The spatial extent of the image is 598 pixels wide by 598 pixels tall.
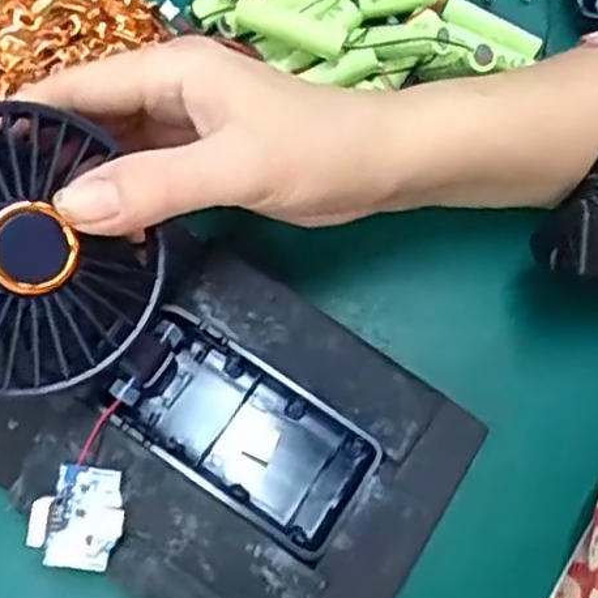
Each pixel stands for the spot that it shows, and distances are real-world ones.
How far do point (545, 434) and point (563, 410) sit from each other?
0.01m

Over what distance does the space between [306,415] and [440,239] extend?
10.0 cm

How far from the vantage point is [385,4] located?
0.36 meters

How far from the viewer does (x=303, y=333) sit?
28.5 centimetres

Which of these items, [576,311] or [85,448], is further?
[576,311]

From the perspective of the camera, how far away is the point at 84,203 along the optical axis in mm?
229

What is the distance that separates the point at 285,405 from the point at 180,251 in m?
0.07

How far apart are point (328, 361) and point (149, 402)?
0.214 feet

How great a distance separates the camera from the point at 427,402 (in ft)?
0.95

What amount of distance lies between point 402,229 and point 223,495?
129mm

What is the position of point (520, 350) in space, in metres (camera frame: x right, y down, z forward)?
(0.099, 0.022, 0.349)

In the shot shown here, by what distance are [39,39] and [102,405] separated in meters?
0.17

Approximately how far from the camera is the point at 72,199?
0.23 m

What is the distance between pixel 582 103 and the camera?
0.29 meters

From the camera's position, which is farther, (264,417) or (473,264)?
(473,264)

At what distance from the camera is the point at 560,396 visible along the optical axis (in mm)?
352

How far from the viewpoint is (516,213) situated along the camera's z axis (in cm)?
32.6

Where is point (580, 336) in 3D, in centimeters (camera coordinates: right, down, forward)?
(12.6, 1.6, 34.7)

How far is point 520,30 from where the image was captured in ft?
1.21

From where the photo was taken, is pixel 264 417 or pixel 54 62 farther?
pixel 54 62

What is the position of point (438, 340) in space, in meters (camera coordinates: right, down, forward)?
(0.062, 0.017, 0.343)
